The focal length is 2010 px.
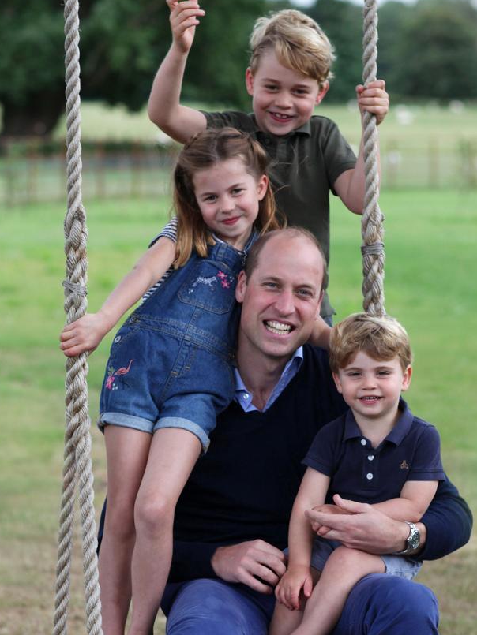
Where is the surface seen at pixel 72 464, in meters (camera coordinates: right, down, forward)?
(-0.46, 0.41, 5.62)

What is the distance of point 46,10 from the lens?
2581 inches

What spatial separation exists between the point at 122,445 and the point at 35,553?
5451 mm

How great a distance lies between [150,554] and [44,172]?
4891cm

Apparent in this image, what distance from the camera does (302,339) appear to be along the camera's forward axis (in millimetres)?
5757

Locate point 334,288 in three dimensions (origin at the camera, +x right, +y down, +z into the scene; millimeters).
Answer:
(1196, -364, 25022)

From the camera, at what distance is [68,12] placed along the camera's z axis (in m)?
5.50

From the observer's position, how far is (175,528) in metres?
5.92

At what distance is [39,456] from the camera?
46.6ft

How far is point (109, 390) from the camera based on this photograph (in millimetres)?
5762

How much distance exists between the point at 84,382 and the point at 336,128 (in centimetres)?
177

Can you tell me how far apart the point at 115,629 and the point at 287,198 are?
1714 mm

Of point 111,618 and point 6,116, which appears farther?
point 6,116

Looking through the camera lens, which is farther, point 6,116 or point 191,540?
point 6,116

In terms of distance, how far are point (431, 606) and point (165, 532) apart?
0.80m

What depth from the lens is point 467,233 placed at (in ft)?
123

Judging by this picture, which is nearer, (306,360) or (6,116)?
(306,360)

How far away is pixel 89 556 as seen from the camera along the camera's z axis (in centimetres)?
526

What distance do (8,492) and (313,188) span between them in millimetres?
6436

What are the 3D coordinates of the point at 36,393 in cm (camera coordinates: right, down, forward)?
(-172, 65, 1714)

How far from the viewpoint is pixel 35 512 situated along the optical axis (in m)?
12.1
